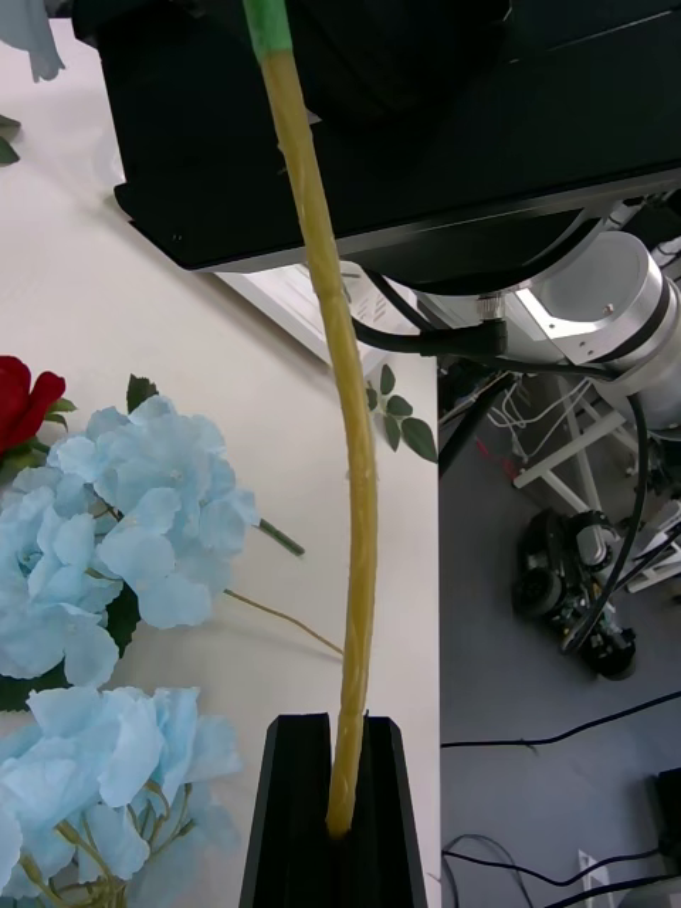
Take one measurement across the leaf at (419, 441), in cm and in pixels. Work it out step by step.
True size ≈ 5.8 cm
Edge pixels: (412, 418), (425, 458)
Size in the image = √((425 − 412)² + (458 − 418)²) = 42 px
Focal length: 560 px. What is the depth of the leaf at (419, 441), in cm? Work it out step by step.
Distance = focal length × true size / size in the image = 560 × 5.8 / 42 = 77.3 cm
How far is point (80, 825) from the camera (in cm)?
19.6
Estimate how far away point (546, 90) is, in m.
0.078
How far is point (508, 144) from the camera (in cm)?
8.1
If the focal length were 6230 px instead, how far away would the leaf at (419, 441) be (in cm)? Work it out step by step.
Distance = focal length × true size / size in the image = 6230 × 5.8 / 42 = 860.3 cm
